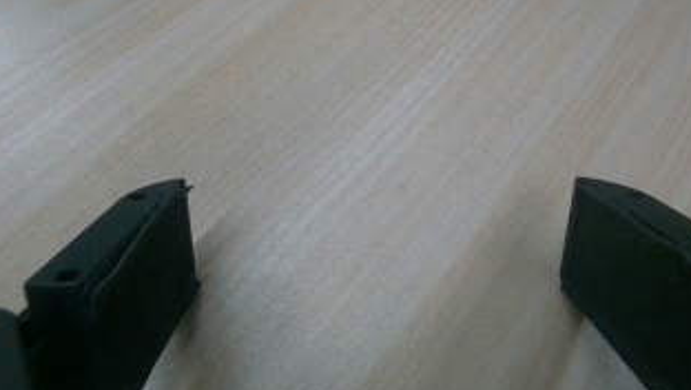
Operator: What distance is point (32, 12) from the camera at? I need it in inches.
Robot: roughly 5.4 in
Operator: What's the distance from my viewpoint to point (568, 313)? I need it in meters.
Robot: roughly 0.101 m
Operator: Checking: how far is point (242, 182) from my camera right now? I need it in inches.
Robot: roughly 4.4 in
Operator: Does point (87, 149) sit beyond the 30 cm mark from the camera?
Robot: nope
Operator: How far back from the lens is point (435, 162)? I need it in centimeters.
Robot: roughly 11.6 cm
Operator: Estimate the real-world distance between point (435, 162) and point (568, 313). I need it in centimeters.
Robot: roughly 4.3 cm
